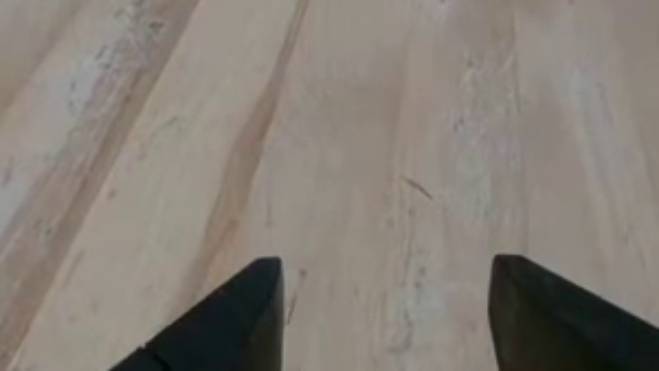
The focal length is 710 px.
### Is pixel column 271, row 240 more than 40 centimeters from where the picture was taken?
Nope

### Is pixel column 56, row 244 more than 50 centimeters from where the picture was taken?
Nope

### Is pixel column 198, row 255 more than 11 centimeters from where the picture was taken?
Yep

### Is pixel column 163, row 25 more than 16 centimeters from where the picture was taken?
Yep

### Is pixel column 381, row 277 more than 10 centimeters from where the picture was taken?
Yep

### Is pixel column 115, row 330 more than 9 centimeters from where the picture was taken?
Yep

